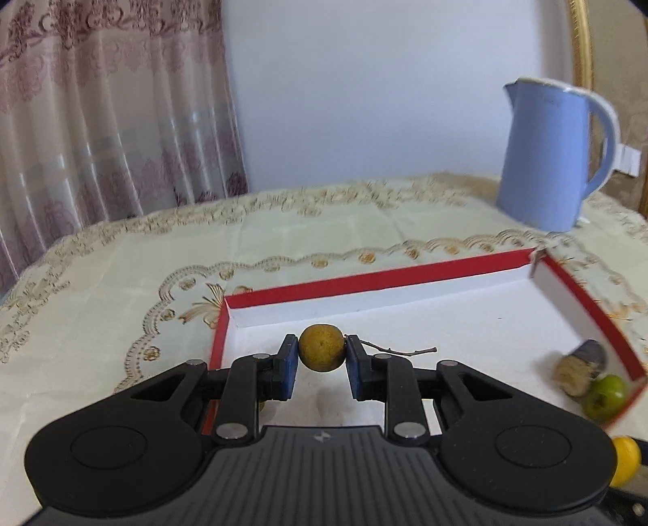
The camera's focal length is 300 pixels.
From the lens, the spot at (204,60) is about 91.2 cm away.
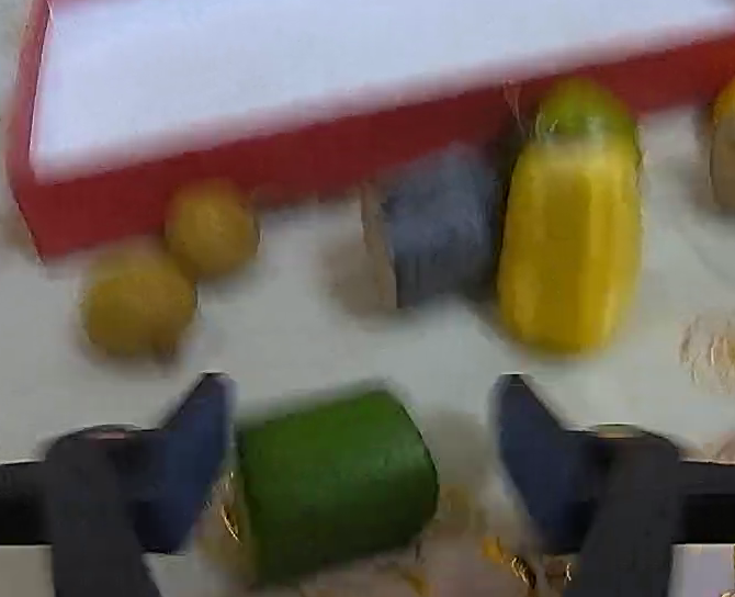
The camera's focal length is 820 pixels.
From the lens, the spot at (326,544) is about 14.4 cm away.
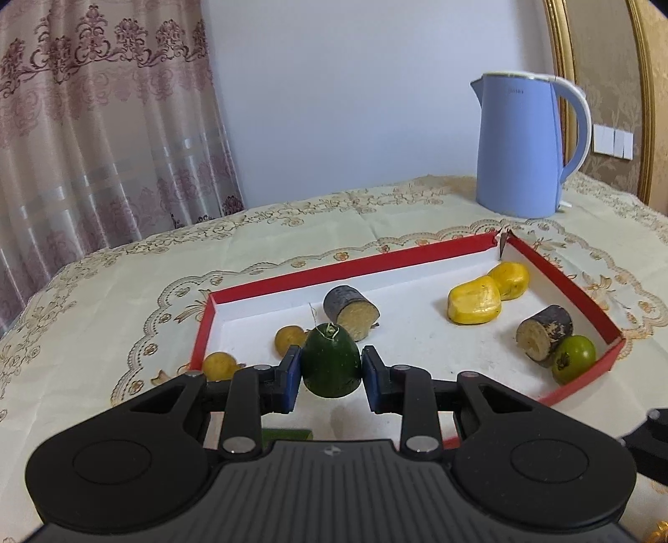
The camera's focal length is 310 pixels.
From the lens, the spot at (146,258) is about 47.7 cm away.
